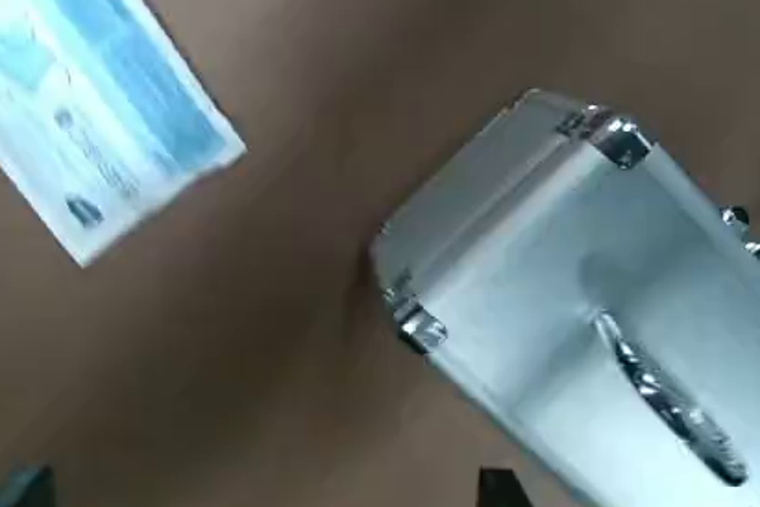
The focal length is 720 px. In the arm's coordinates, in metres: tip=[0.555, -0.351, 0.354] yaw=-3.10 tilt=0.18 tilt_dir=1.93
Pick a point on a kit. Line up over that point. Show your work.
Kit: pixel (638, 346)
Spot straight below the gripper: (276, 169)
Offset right in the picture ≈ 0.187 m
Offset up in the picture ≈ -0.066 m
Picture right, in the arm's axes = (cos(yaw), sin(yaw)) = (cos(-3.10), sin(-3.10)) = (-0.999, -0.042)
Picture up, in the arm's axes = (-sin(yaw), cos(yaw)) = (0.042, -0.999)
Move = offset right × picture right + offset up × picture up = 0.187 × (-0.999, -0.042) + (-0.066) × (0.042, -0.999) = (-0.190, 0.058) m
Goal = tip + move = (0.555, -0.351) + (-0.190, 0.058) = (0.365, -0.293) m
Length of the move = √((-0.190)² + 0.058²) = 0.199 m
Lined up to begin with (within 0.02 m)? 0.199 ≥ 0.02, so no
